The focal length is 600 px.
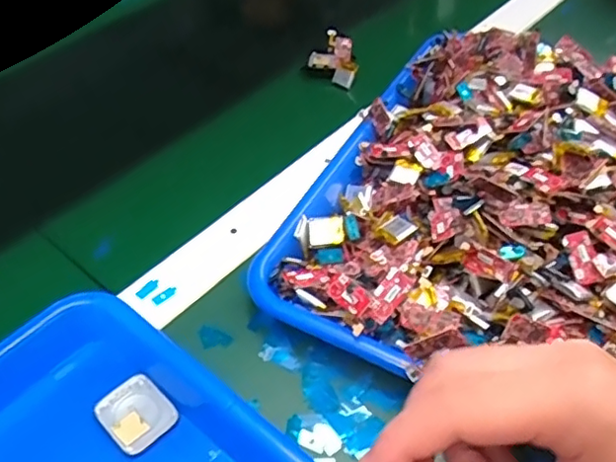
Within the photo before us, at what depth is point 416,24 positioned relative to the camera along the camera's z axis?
1382mm

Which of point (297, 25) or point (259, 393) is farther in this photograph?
point (297, 25)

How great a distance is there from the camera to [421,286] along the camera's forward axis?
0.330 meters

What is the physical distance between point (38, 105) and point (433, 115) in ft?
4.172

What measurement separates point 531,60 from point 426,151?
0.445 feet

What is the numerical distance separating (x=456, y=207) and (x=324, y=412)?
14.8cm

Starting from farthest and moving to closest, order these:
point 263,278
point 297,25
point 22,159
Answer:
point 22,159
point 297,25
point 263,278

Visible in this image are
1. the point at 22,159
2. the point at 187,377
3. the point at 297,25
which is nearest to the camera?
the point at 187,377

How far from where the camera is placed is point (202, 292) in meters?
0.380

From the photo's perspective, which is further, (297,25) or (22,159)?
(22,159)

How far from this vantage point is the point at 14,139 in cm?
140.5

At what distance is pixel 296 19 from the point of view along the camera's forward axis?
128.1 centimetres

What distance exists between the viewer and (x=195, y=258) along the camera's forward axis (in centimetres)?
40.0

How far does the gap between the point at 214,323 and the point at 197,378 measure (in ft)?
0.190

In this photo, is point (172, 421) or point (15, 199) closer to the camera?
point (172, 421)

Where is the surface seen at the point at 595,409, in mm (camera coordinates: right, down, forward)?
(88, 55, 183)

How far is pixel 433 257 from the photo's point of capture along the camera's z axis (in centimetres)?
35.8

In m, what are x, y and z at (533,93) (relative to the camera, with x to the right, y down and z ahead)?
(0.163, -0.100, 0.432)

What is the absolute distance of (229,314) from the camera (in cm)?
37.2

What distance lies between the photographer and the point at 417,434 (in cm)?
19.9

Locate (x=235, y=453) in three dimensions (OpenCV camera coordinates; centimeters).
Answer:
(-3.7, 11.3, 30.3)

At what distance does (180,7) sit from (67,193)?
744 mm

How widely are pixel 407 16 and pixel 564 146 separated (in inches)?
42.83
